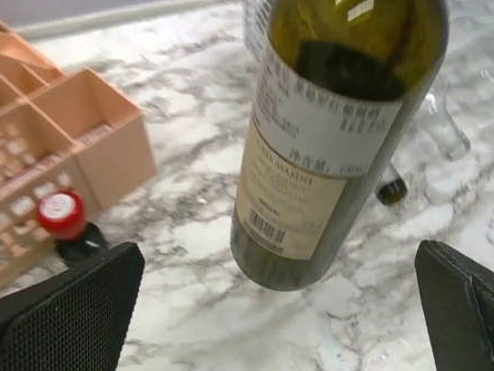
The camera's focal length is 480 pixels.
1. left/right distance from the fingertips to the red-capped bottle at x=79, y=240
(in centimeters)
left 17.8
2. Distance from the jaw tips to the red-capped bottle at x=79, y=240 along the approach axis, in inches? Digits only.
5.8
